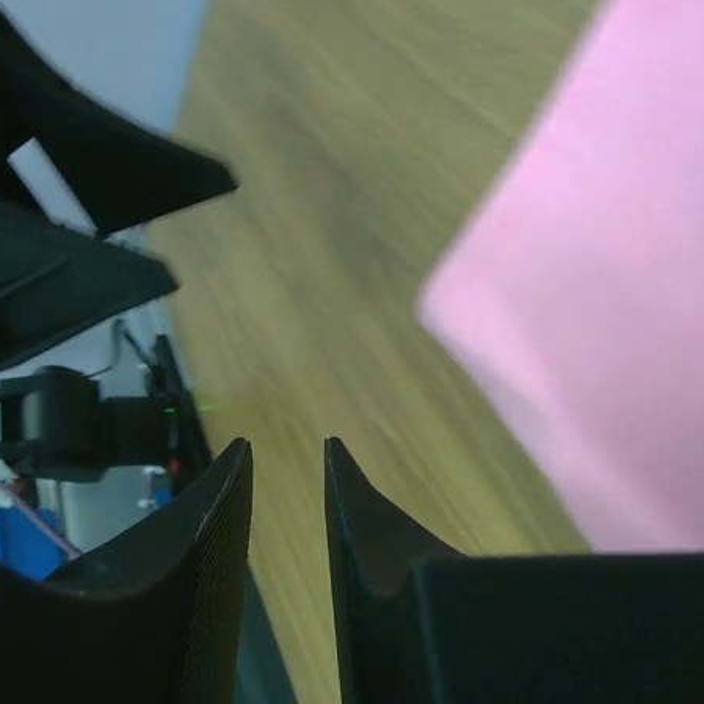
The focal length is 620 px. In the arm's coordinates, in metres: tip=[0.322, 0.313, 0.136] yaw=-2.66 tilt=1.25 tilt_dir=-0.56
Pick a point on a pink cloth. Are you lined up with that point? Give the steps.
Pink cloth: at (621, 293)
Spot straight below the gripper: (558, 440)
Error right in the picture ≈ 0.028 m
Error up in the picture ≈ 0.044 m
Picture right, in the arm's axes = (cos(yaw), sin(yaw)) = (cos(-2.66), sin(-2.66)) = (-0.886, -0.463)
Picture up, in the arm's axes = (-sin(yaw), cos(yaw)) = (0.463, -0.886)
Move = error right * picture right + error up * picture up = 0.028 * (-0.886, -0.463) + 0.044 * (0.463, -0.886) = (-0.004, -0.052) m
Goal = tip + move = (0.322, 0.313) + (-0.004, -0.052) = (0.318, 0.261) m
Length of the move = sqrt((-0.004)^2 + (-0.052)^2) = 0.052 m
Lined up (within 0.02 m)? 0.052 >= 0.02, so no
